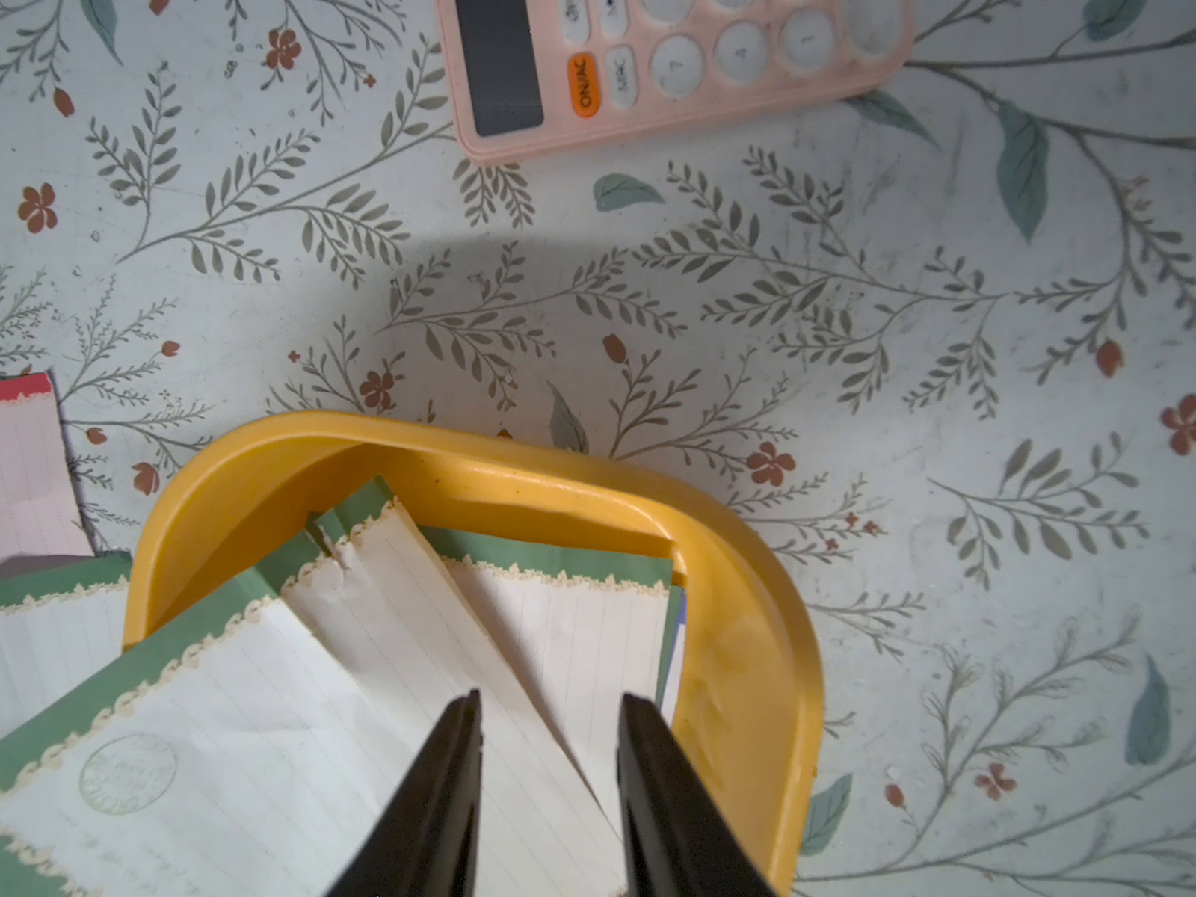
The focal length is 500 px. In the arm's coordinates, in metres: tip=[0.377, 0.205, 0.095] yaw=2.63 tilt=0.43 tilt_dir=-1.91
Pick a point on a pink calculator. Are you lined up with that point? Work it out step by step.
Pink calculator: at (675, 69)
Where the gripper would land: (578, 596)
Offset right in the picture ≈ 0.029 m
Offset up in the picture ≈ 0.151 m
Picture right, in the arm's axes = (cos(yaw), sin(yaw)) = (cos(2.63), sin(2.63)) = (-0.872, 0.490)
Picture up, in the arm's axes = (-sin(yaw), cos(yaw)) = (-0.490, -0.872)
Move = offset right × picture right + offset up × picture up = 0.029 × (-0.872, 0.490) + 0.151 × (-0.490, -0.872) = (-0.099, -0.117) m
Target = tip + move = (0.377, 0.205) + (-0.099, -0.117) = (0.278, 0.088) m
Distance to move = √((-0.099)² + (-0.117)²) = 0.153 m
Lined up (within 0.02 m)? 0.153 ≥ 0.02, so no
